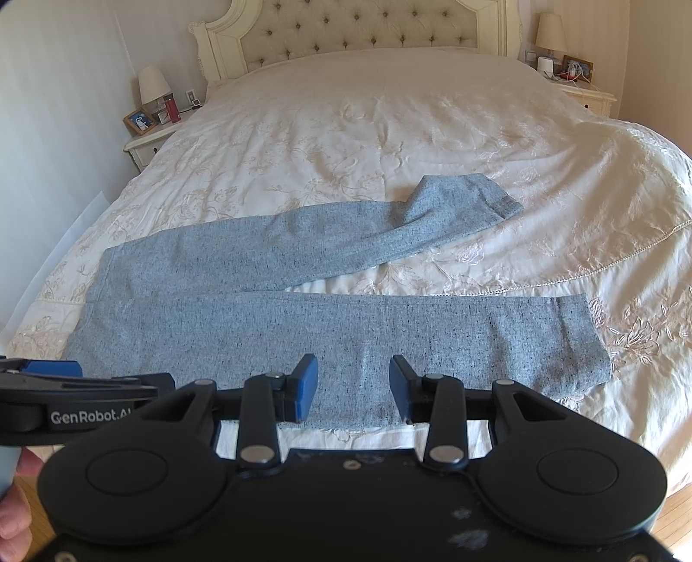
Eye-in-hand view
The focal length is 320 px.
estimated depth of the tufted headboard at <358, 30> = 1437 millimetres
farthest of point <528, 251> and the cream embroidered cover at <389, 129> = the cream embroidered cover at <389, 129>
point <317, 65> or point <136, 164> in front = point <317, 65>
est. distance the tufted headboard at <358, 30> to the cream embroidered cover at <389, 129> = 1202 millimetres
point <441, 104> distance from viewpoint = 933 millimetres
